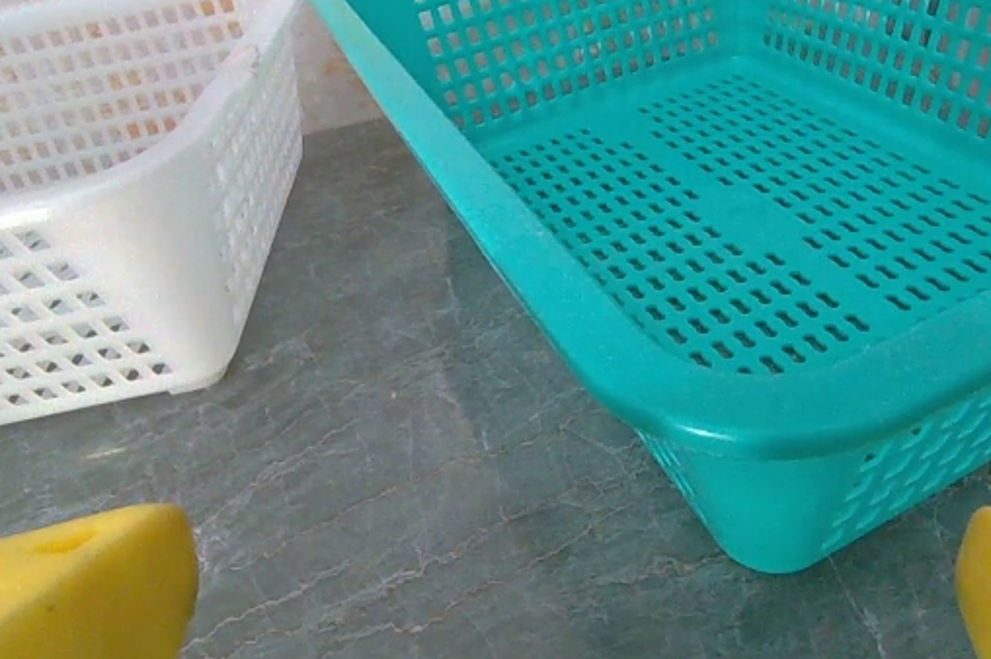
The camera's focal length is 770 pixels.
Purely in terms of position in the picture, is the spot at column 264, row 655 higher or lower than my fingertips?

lower

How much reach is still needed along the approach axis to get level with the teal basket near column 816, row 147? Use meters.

approx. 0.277 m

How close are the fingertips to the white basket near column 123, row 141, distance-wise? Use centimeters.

approx. 44.4 cm

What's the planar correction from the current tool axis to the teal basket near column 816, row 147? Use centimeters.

11.3 cm to the right, 3.8 cm down

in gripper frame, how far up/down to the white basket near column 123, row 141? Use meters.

0.059 m down

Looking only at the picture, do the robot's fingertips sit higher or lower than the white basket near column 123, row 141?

lower

